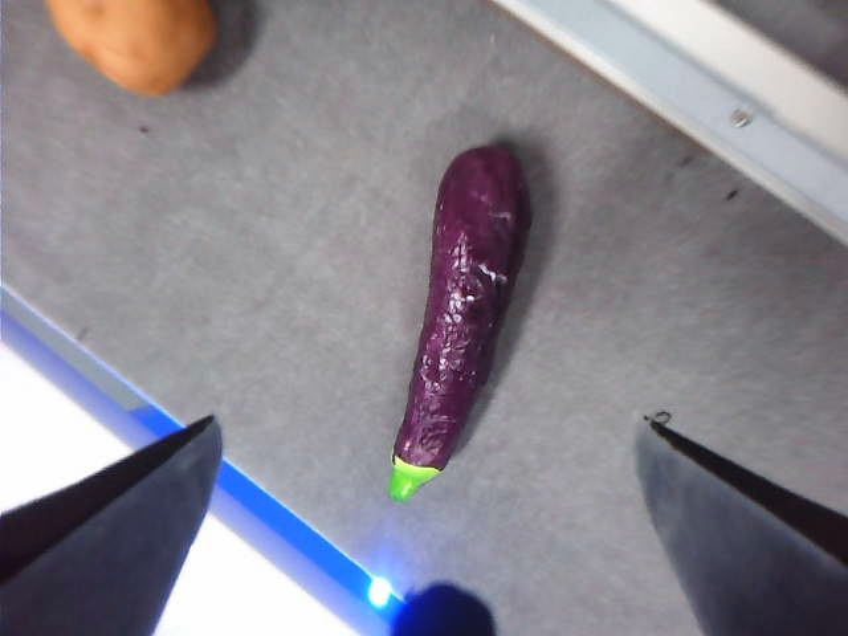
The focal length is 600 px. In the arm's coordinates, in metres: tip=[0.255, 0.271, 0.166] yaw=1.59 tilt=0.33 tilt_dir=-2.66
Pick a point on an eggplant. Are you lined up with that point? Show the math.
Eggplant: at (464, 304)
Spot straight below the gripper: (476, 351)
Offset right in the picture ≈ -0.005 m
Offset up in the picture ≈ 0.021 m
Picture right, in the arm's axes = (cos(yaw), sin(yaw)) = (cos(1.59), sin(1.59)) = (-0.019, 1.000)
Picture up, in the arm's axes = (-sin(yaw), cos(yaw)) = (-1.000, -0.019)
Move = offset right × picture right + offset up × picture up = -0.005 × (-0.019, 1.000) + 0.021 × (-1.000, -0.019) = (-0.021, -0.005) m
Goal = tip + move = (0.255, 0.271) + (-0.021, -0.005) = (0.234, 0.266) m
Length of the move = √((-0.021)² + (-0.005)²) = 0.022 m
Lined up (within 0.02 m)? 0.022 ≥ 0.02, so no
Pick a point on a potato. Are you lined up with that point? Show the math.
Potato: at (134, 39)
Spot straight below the gripper: (476, 351)
Offset right in the picture ≈ -0.141 m
Offset up in the picture ≈ 0.128 m
Picture right, in the arm's axes = (cos(yaw), sin(yaw)) = (cos(1.59), sin(1.59)) = (-0.019, 1.000)
Picture up, in the arm's axes = (-sin(yaw), cos(yaw)) = (-1.000, -0.019)
Move = offset right × picture right + offset up × picture up = -0.141 × (-0.019, 1.000) + 0.128 × (-1.000, -0.019) = (-0.125, -0.143) m
Goal = tip + move = (0.255, 0.271) + (-0.125, -0.143) = (0.130, 0.128) m
Length of the move = √((-0.125)² + (-0.143)²) = 0.190 m
Lined up (within 0.02 m)? 0.190 ≥ 0.02, so no
